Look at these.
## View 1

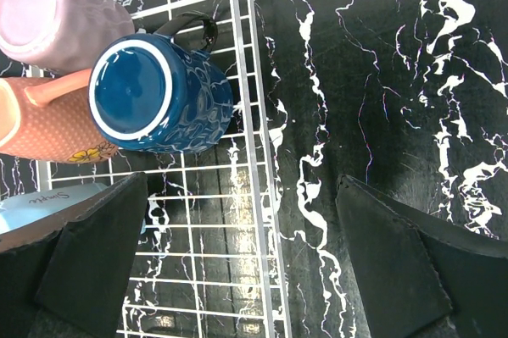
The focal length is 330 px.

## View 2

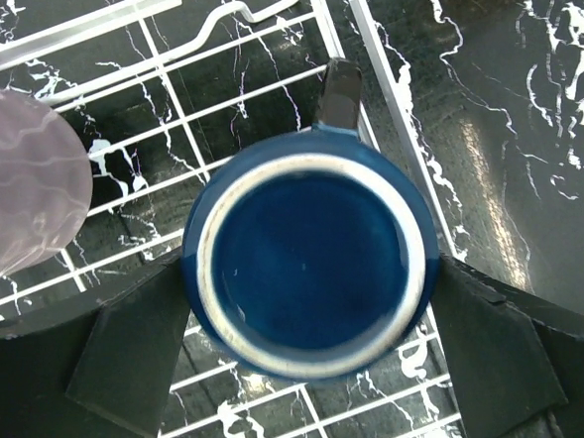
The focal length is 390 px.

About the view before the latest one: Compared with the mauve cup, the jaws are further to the right in the image.
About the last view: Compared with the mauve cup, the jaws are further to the right in the image.
